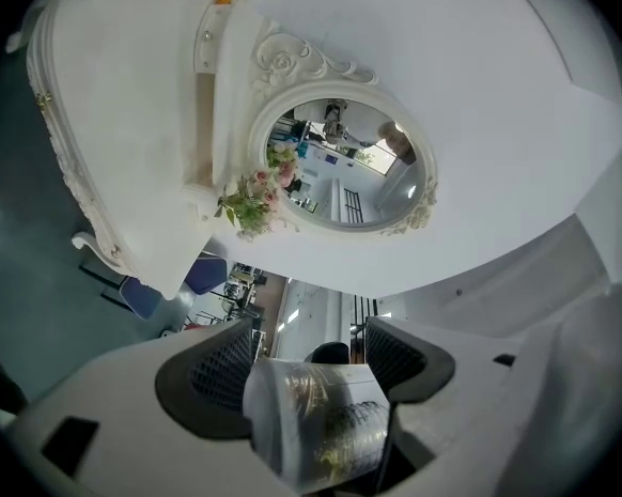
the spot at 219,220 depth value = 20.9 in
the spot at 357,328 z-depth = 132.4 in
spatial distance the spot at 425,247 to the spot at 219,220 = 35.9 in
est. distance the spot at 343,327 to the spot at 357,328 = 29.8 in
the spot at 422,297–the spot at 195,263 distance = 207.9 in
proximity winner the spot at 195,263 vs the spot at 425,247 = The spot at 425,247
